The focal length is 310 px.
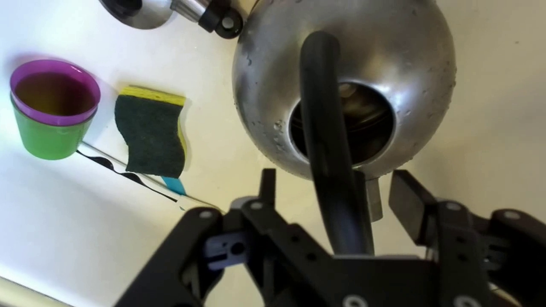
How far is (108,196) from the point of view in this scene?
0.462 m

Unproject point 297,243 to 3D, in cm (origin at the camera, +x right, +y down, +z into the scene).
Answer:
(0.7, 2.6, 9.3)

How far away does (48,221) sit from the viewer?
40.0 cm

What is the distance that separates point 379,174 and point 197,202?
30.1 cm

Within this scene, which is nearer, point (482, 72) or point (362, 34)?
point (362, 34)

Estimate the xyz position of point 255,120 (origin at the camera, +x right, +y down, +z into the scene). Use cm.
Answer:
(-1.5, -2.6, 23.7)

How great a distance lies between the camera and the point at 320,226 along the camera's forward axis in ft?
1.486

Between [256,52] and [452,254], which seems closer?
[452,254]

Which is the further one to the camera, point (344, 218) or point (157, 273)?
point (344, 218)

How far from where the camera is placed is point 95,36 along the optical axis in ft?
1.076

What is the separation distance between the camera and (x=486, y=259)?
0.378ft

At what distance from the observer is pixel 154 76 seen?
1.159ft

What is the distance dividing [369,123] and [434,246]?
148 mm

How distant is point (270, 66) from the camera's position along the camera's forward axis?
0.211 metres

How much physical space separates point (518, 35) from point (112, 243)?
53.5cm

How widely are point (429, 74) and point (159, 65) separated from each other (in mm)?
271

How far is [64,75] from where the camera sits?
0.352 meters

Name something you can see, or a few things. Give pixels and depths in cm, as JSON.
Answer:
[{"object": "handle", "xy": [324, 128], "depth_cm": 13.5}]
